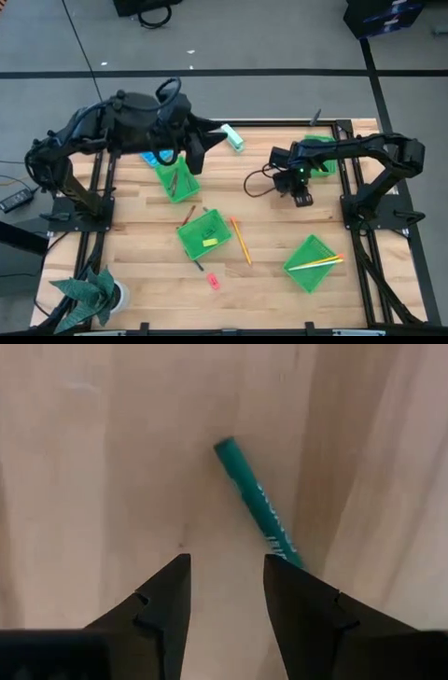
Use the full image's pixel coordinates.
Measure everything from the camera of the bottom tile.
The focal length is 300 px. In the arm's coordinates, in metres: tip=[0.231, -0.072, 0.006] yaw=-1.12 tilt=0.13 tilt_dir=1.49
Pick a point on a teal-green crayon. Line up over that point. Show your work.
Teal-green crayon: pixel (258, 504)
Going straight down, the gripper lands at: (230, 547)
Error right in the picture ≈ 0.010 m
Error up in the picture ≈ 0.019 m
Picture right, in the arm's axes = (cos(yaw), sin(yaw)) = (cos(-1.12), sin(-1.12)) = (0.436, -0.900)
Picture up, in the arm's axes = (-sin(yaw), cos(yaw)) = (0.900, 0.436)
Move = error right · picture right + error up · picture up = 0.010 · (0.436, -0.900) + 0.019 · (0.900, 0.436) = (0.021, -0.001) m
Target = tip + move = (0.231, -0.072) + (0.021, -0.001) = (0.252, -0.073) m
Length of the move = √(0.021² + (-0.001)²) = 0.021 m
Lined up before the move (within 0.02 m)? 0.021 ≥ 0.02, so no
